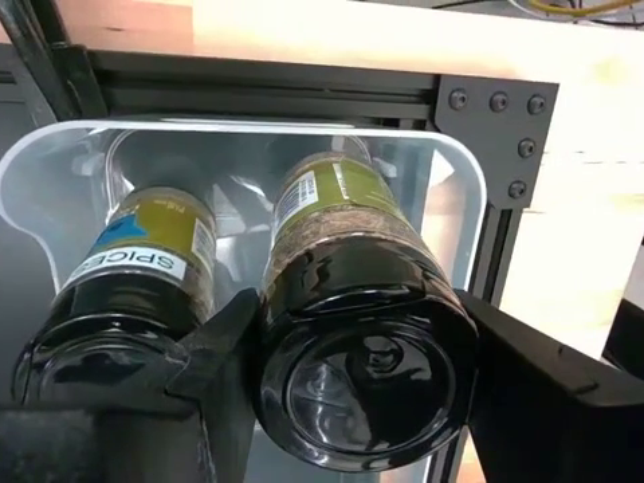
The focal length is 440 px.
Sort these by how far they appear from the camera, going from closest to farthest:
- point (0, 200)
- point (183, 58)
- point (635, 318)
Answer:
1. point (0, 200)
2. point (183, 58)
3. point (635, 318)

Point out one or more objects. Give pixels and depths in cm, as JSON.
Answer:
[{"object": "black-lidded jar", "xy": [125, 309], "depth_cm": 10.3}]

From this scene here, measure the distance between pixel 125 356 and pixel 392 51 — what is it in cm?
17.0

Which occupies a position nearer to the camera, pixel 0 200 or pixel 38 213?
pixel 0 200

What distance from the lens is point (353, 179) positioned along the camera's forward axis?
0.424 feet

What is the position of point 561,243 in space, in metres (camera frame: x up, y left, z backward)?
(-0.001, -0.147, -0.266)

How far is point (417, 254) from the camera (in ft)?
0.296

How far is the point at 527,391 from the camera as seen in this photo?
0.228ft

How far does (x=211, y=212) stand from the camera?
17.4 cm

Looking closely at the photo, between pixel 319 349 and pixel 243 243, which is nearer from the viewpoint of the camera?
pixel 319 349

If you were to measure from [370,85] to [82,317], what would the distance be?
141mm

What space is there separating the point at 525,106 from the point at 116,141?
0.582 ft

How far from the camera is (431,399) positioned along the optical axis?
0.082m

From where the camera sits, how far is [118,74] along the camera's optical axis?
16.1 cm

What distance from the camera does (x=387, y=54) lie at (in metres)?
0.199

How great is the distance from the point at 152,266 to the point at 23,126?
105 mm

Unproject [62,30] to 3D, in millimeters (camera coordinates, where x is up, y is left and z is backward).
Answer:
(71, 88, -145)

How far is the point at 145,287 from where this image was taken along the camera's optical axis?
0.112 meters
